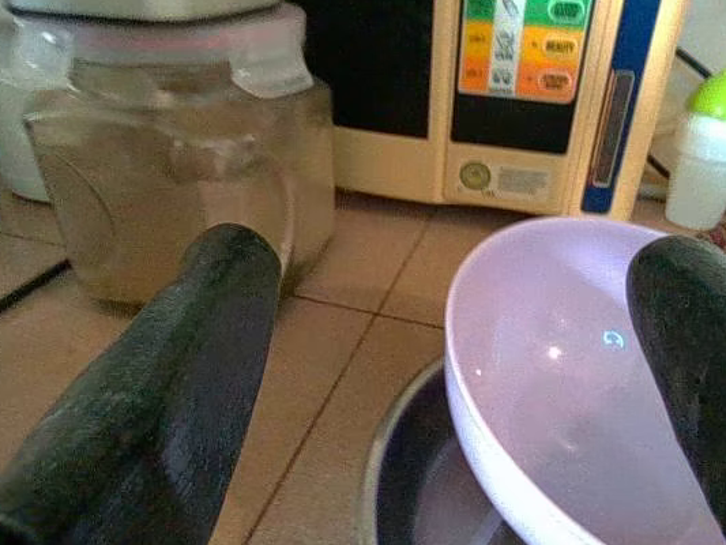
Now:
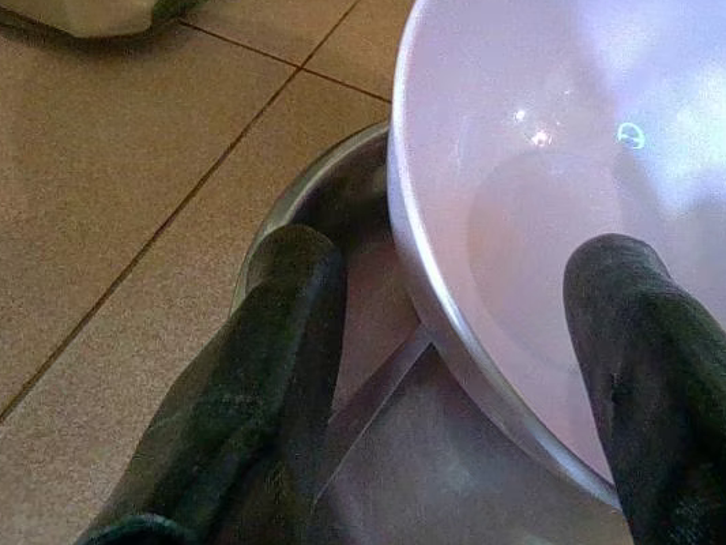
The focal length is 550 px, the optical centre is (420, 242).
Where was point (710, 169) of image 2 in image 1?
hidden
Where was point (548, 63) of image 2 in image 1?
[551, 297]
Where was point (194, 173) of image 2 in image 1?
[311, 410]
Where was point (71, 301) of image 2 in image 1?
[240, 521]
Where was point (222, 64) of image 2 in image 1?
[321, 322]
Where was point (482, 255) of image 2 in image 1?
[529, 448]
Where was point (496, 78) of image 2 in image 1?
[515, 316]
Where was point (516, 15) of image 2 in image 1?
[520, 274]
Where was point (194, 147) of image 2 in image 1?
[309, 390]
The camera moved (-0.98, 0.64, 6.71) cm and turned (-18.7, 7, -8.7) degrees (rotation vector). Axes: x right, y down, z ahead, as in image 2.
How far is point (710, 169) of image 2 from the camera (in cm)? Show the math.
In image 1: hidden, so can't triangulate
Depth by eye ≈ 17.2 cm
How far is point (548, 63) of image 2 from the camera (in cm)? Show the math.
In image 1: (551, 297)
Lens distortion: small
Without the rotation = (551, 297) rotated by (18.7, -7, 8.7) degrees = (487, 131)
Disparity in y = 131 - 63 = 68 px
Pixels from centre = 131 - 242 = -111 px
Depth = (focal length · move down - pixels from centre · move ahead) / disparity = (550 · 0.64 - (-111) · 6.71) / 68 = (352 - (-744.81)) / 68 = 1096.81 / 68 = 16.1 cm
